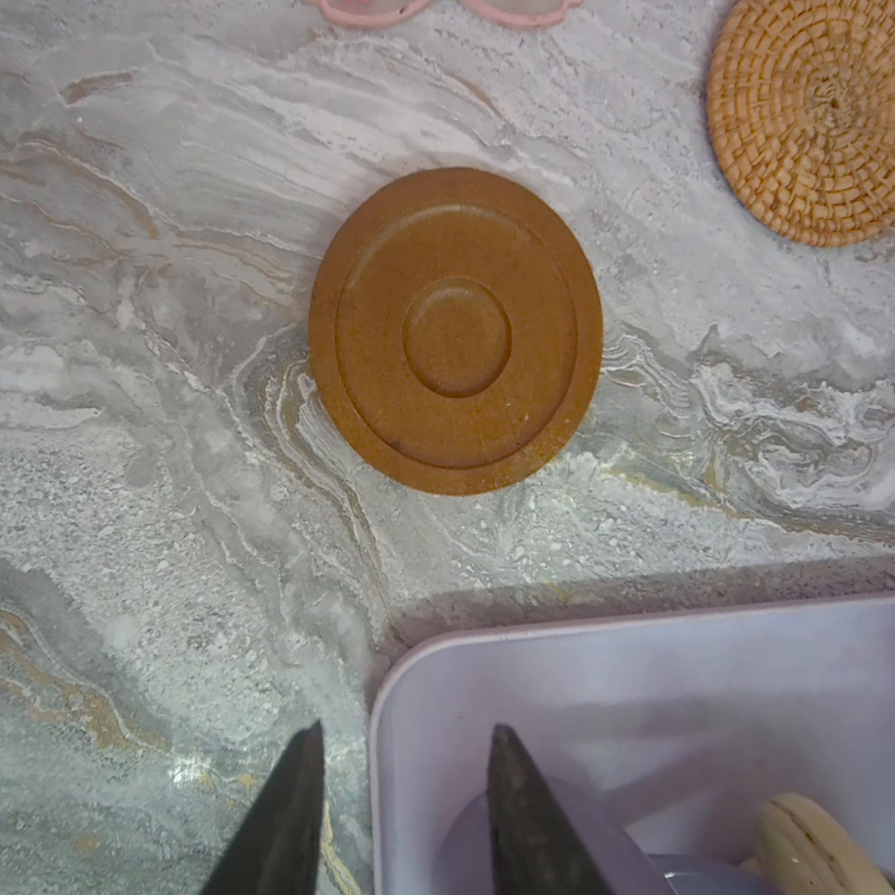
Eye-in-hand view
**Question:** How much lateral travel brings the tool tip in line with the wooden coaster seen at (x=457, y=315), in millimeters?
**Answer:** 19 mm to the right

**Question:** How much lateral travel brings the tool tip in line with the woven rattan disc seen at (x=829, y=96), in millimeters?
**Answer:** 169 mm to the right

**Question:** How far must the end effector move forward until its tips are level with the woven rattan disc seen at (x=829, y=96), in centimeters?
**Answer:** 18.8 cm

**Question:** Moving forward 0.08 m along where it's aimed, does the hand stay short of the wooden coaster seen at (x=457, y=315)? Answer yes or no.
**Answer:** yes

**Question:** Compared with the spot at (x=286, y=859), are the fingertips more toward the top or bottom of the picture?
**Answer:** top

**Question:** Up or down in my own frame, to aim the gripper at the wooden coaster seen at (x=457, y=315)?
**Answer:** up

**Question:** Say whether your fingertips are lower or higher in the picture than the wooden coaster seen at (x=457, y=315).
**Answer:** lower

